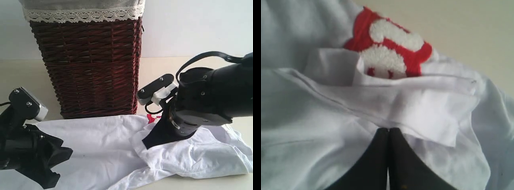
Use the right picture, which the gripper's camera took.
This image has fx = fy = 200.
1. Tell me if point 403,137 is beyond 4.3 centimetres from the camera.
yes
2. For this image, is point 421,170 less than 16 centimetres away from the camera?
yes
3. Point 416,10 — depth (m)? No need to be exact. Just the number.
0.22
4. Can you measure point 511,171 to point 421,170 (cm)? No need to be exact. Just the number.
21
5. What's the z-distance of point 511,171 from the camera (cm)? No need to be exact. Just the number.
23
